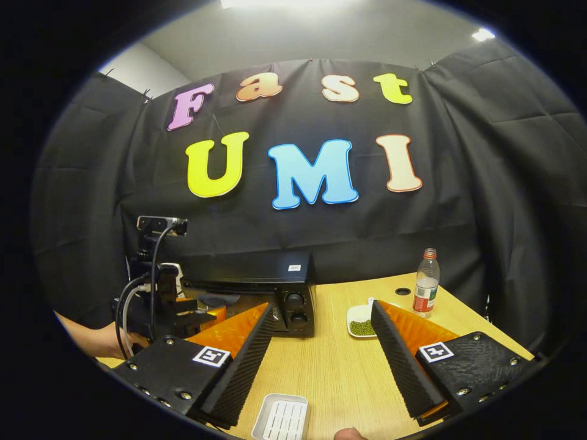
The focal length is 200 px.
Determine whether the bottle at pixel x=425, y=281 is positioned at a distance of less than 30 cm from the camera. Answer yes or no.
no

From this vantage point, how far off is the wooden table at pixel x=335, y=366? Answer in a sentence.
From the lens, the wooden table at pixel x=335, y=366 is about 27.5 cm away.

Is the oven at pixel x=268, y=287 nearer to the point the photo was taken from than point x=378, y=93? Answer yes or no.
yes

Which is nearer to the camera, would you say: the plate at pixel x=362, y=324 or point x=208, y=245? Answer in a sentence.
Between the plate at pixel x=362, y=324 and point x=208, y=245, the one more in the foreground is the plate at pixel x=362, y=324.

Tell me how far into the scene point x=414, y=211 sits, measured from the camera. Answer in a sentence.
Judging by eye, point x=414, y=211 is 68.6 cm from the camera.

